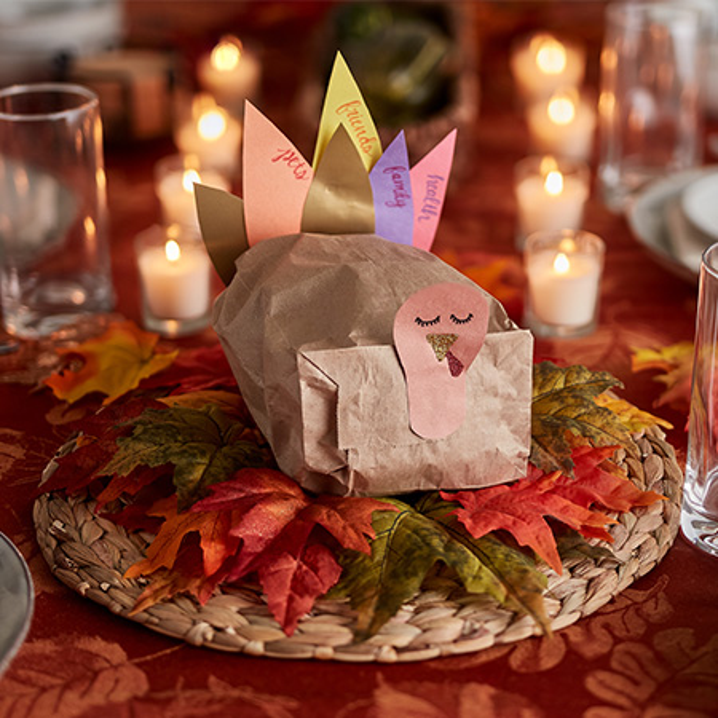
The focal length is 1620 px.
### Given the brown paper bag near (358, 372) and the glass votive holder near (173, 281), return the one closer to the camera. Format: JSON
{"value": "brown paper bag"}

### Let's figure out how wide the brown paper bag near (358, 372) is. Answer in metres. Format: JSON
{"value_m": 0.134}

### Give me the direct distance from the brown paper bag near (358, 372) to the woven wicker placemat near (331, 624). Answer in metres. Format: JSON
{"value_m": 0.126}

### What's the grasp width for the glass votive holder near (173, 281)? Answer in metres. Format: JSON
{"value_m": 0.049}

### In actual size, not how it looks in the picture, is the woven wicker placemat near (331, 624) or the glass votive holder near (173, 281) bigger? Format: JSON
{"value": "woven wicker placemat"}

